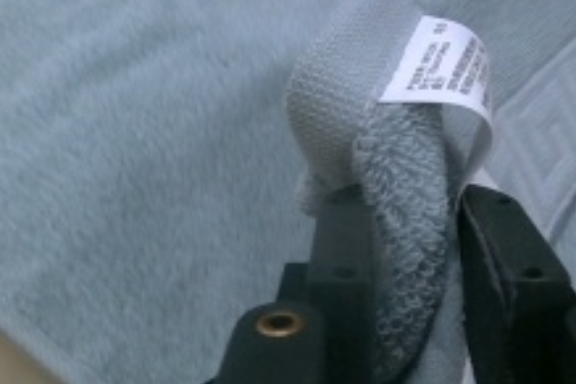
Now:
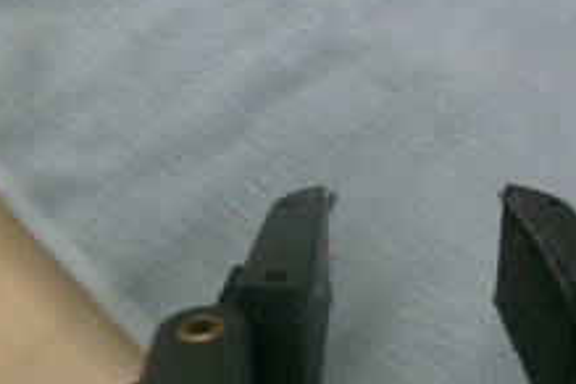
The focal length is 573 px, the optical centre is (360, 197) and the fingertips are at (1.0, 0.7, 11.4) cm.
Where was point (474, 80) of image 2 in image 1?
[307, 52]
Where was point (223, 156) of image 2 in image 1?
[40, 129]
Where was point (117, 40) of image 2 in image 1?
out of view
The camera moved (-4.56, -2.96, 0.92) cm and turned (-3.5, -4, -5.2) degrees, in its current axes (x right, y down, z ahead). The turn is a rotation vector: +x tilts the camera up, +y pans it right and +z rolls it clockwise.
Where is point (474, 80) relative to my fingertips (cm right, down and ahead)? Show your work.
In image 1: (307, 52)
Lens distortion: small
Without the rotation = (307, 52) rotated by (3.5, 4, 5.2) degrees = (362, 12)
Shift in x = 362 - 474 = -112 px
Pixels from centre = 362 - 360 = 2 px
Depth = (focal length * move right - pixels from centre * move ahead) / shift = (573 * (-4.56) - 2 * 0.92) / (-112) = (-2612.88 - 1.84) / (-112) = -2614.72 / (-112) = 23.3 cm
Right of the camera = (x - centre x) * depth / focal length = (474 - 360) * 23.3 / 573 = 4.6 cm
Down from the camera = (y - centre y) * depth / focal length = (80 - 197) * 23.3 / 573 = -4.8 cm
From the fingertips = (right, down, depth) - fingertips = (4.6, -4.8, 23.3) - (1.0, 0.7, 11.4) = (3.6, -5.5, 11.9) cm
If I closed now, would that point be between the fingertips? no
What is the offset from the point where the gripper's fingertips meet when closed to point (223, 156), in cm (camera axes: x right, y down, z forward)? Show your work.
In image 1: (40, 129)
Lens distortion: small
Without the rotation = (40, 129) rotated by (3.5, 4, 5.2) degrees = (96, 70)
Shift in x = 96 - 223 = -127 px
Pixels from centre = 96 - 360 = -264 px
Depth = (focal length * move right - pixels from centre * move ahead) / shift = (573 * (-4.56) - (-264) * 0.92) / (-127) = (-2612.88 - (-242.88)) / (-127) = -2370 / (-127) = 18.7 cm
Right of the camera = (x - centre x) * depth / focal length = (223 - 360) * 18.7 / 573 = -4.5 cm
Down from the camera = (y - centre y) * depth / focal length = (156 - 197) * 18.7 / 573 = -1.3 cm
From the fingertips = (right, down, depth) - fingertips = (-4.5, -1.3, 18.7) - (1.0, 0.7, 11.4) = (-5.5, -2.0, 7.3) cm
If I closed now, would that point be between the fingertips? no
